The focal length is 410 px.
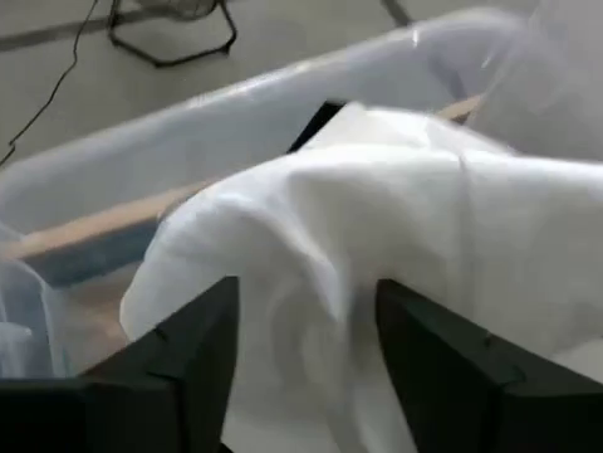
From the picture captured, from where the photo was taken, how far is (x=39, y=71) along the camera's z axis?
1.313 meters

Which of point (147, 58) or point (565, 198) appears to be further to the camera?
point (147, 58)

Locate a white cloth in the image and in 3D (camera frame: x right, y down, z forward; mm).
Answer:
(416, 227), at (27, 0, 98)

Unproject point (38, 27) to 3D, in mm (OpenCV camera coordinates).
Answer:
(-957, -726, 1397)

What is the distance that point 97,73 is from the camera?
1.343 meters

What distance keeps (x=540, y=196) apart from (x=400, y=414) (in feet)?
0.215

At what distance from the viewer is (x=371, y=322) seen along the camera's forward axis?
107 millimetres

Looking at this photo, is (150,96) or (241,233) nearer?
(241,233)

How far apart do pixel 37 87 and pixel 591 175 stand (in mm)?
1585

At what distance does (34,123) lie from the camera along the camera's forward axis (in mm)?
1223

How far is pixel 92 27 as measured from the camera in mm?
1433

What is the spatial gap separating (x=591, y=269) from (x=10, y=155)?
1.444 m

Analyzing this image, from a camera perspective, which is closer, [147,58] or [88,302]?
[88,302]

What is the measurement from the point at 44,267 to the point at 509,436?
10.55 inches

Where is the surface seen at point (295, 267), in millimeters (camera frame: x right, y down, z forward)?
(-2, 10, 100)

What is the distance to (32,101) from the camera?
1.256 m

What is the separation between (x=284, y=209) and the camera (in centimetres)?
9.8

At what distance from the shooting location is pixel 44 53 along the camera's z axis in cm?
134.7
